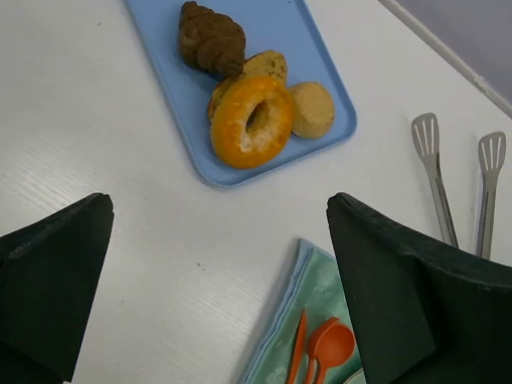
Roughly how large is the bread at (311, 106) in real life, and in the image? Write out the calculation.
Actual span ≈ 6.3 cm
Edges: (310, 81), (314, 138)
Span in pixels = √((314 − 310)² + (138 − 81)²) = 57 px
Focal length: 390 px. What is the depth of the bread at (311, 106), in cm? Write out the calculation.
Distance = focal length × actual span ÷ span in pixels = 390 × 6.3 ÷ 57 = 43.1 cm
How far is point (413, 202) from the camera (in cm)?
49.4
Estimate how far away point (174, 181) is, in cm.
38.8
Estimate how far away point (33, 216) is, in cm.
33.5
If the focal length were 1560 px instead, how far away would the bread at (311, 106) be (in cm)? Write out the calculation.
Distance = focal length × actual span ÷ span in pixels = 1560 × 6.3 ÷ 57 = 172.4 cm
